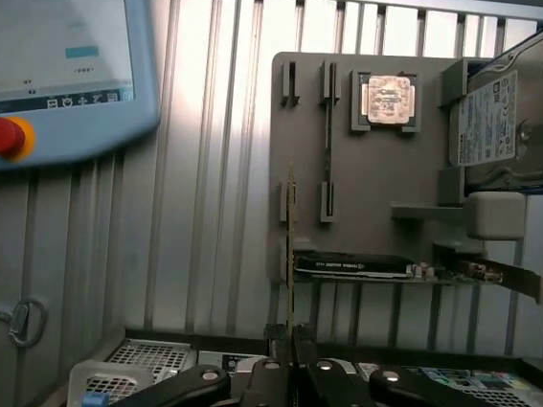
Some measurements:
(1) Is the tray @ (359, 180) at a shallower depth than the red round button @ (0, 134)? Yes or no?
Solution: no
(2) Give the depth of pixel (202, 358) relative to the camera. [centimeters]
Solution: 33.9
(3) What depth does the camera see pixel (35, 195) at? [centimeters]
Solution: 35.1
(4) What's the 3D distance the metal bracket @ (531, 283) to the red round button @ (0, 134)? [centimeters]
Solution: 40.8
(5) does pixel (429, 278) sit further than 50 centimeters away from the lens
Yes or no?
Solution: no
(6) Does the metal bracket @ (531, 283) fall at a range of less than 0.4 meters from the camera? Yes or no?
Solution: yes
